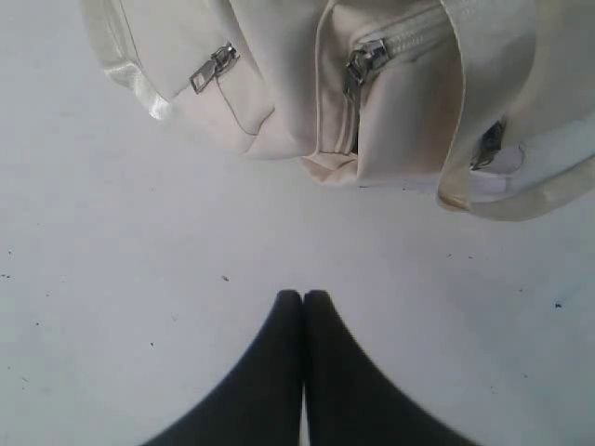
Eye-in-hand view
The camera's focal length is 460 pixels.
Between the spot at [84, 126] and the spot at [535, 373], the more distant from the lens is the spot at [84, 126].
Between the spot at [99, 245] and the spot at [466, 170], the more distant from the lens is the spot at [99, 245].
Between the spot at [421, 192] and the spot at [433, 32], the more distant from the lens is the spot at [421, 192].
